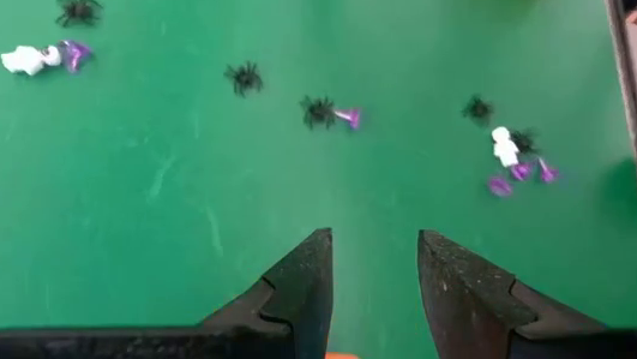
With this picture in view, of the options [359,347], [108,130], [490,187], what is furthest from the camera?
[490,187]

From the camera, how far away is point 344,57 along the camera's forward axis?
0.35 meters

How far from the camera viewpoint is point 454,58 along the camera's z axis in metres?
0.38

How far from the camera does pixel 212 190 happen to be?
0.30 metres

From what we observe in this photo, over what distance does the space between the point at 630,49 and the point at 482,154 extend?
0.26 meters

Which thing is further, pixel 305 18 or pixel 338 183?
pixel 305 18

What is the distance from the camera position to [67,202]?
11.01 inches

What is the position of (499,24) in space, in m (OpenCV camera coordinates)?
(0.193, -0.165, 0.399)

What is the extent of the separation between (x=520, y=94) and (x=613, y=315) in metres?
0.22

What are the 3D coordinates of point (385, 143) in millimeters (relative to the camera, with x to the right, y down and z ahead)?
(59, -31, 334)

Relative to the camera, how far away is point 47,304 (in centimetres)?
25.9

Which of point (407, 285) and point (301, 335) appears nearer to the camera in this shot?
point (301, 335)

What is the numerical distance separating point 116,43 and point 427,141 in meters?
0.27

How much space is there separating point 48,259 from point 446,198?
0.30 m

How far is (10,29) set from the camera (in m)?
0.31

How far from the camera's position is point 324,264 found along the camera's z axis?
0.273 feet

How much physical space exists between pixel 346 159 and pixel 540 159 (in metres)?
0.19

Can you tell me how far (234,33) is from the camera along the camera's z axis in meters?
0.34

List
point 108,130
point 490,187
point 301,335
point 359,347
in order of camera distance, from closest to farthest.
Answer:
point 301,335
point 359,347
point 108,130
point 490,187

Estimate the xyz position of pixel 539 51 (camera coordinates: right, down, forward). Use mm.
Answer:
(236, -137, 397)

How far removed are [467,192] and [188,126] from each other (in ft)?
0.78

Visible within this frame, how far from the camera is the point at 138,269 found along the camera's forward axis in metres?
0.27

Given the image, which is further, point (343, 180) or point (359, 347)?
point (343, 180)
